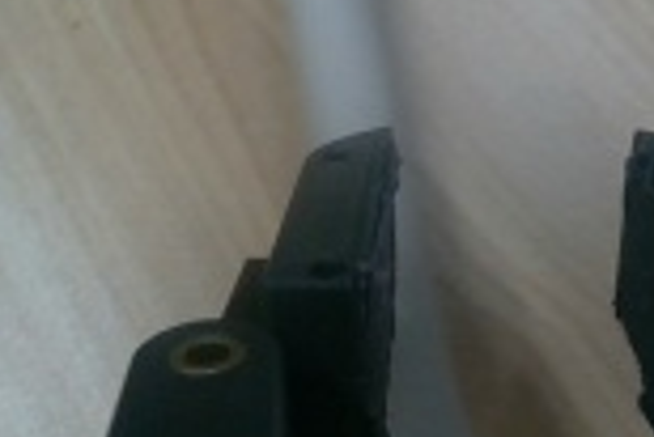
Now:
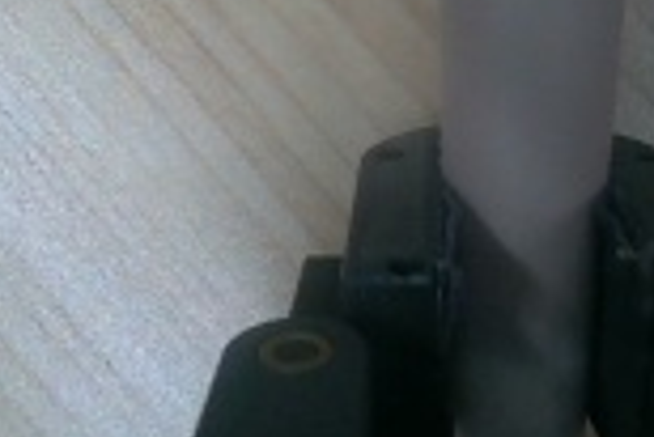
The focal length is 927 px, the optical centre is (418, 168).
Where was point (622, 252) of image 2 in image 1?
on the gripper
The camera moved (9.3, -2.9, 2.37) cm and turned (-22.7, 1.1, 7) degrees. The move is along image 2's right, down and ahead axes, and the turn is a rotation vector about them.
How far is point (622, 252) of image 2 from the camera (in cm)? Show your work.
In image 1: it moves with the camera, so can't triangulate
Depth by eye: about 8.0 cm
